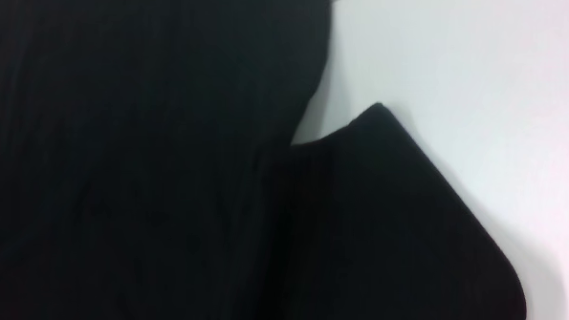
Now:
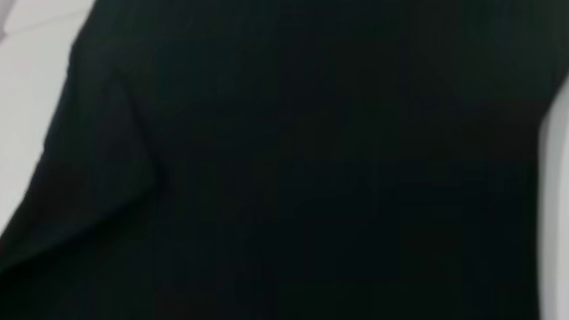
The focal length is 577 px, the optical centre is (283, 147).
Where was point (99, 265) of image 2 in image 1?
out of view
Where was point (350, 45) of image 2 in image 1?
[100, 193]
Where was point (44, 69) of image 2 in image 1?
out of view
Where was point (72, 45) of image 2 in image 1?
out of view
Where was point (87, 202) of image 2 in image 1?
out of view
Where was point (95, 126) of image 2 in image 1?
out of view
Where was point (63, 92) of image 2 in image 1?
out of view
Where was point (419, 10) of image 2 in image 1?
[167, 155]
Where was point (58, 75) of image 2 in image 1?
out of view
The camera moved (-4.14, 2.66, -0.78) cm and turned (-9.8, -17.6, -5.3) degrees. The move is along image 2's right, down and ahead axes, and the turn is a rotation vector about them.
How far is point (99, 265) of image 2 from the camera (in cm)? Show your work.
Match in image 1: out of view, so can't triangulate
Depth ≈ 42.6 cm
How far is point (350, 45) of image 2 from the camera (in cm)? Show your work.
Match in image 1: (100, 193)
Lens distortion: small
Without the rotation = (100, 193) rotated by (9.8, 17.6, 5.3) degrees = (284, 85)
Shift in x = 284 − 350 = -66 px
Pixels from centre = 284 − 283 = 1 px
Depth = (focal length × move right − pixels from centre × move ahead) ÷ shift = (577 × (-4.14) − 1 × (-0.78)) ÷ (-66) = (-2388.78 − (-0.78)) ÷ (-66) = -2388 ÷ (-66) = 36.2 cm
